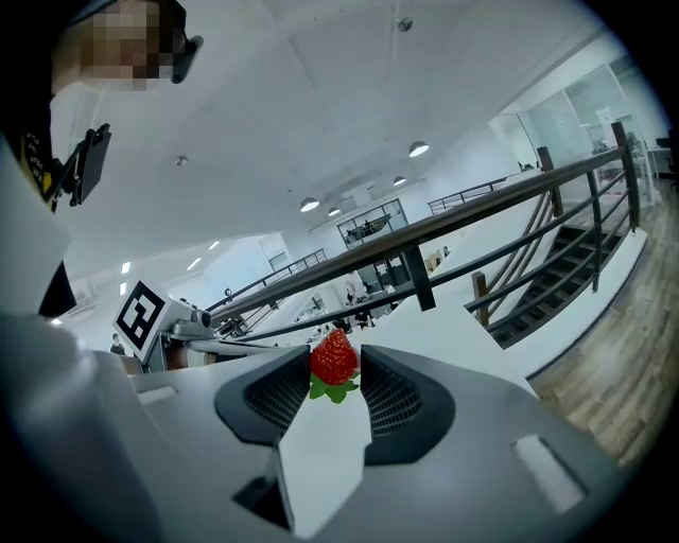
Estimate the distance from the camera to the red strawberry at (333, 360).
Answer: 0.3 ft.
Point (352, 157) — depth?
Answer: 14.8 ft.
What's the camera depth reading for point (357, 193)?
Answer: 20.0 ft.
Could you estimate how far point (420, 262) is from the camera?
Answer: 1.8 ft.
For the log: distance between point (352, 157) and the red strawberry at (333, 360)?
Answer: 18.7 ft.
